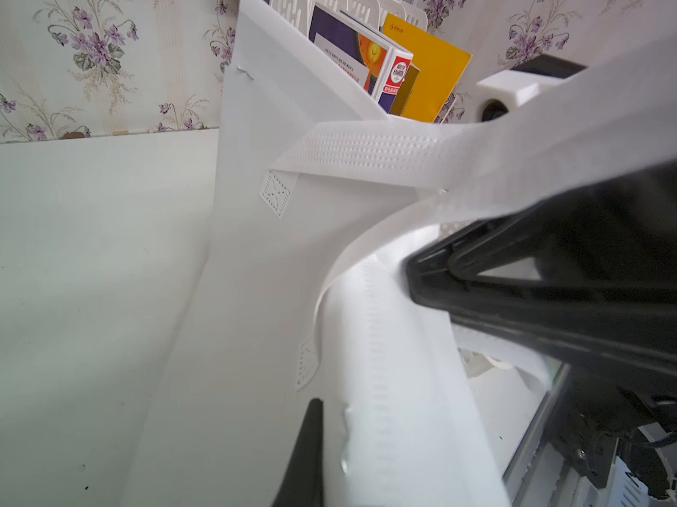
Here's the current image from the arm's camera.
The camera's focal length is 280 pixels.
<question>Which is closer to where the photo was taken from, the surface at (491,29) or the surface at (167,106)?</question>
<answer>the surface at (167,106)</answer>
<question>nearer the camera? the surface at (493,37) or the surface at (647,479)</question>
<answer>the surface at (647,479)</answer>
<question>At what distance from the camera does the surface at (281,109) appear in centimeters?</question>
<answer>14.3 cm</answer>
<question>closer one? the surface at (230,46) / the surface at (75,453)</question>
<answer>the surface at (75,453)</answer>
